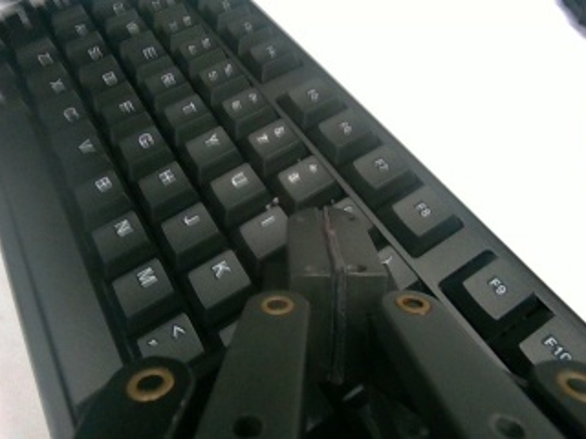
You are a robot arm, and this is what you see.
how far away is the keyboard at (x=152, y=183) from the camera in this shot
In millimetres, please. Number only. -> 125
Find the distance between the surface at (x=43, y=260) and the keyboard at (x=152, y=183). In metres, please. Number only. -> 0.039
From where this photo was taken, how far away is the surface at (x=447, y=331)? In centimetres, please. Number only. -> 6.2
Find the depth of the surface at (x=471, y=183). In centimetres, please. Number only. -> 14.8
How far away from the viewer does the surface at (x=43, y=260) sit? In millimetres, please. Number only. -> 116
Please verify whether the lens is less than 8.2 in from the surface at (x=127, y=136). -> Yes
